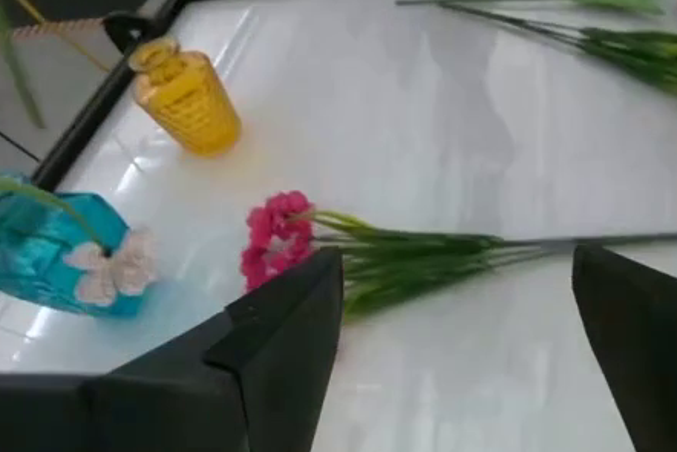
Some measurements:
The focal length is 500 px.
Tell me the distance between the magenta sprig seen at (271, 218) and the yellow vase seen at (186, 95).
Options: 0.150 m | 0.095 m | 0.239 m | 0.059 m
0.150 m
Width across the yellow vase, please.
Options: 0.344 m | 0.157 m | 0.072 m | 0.754 m
0.072 m
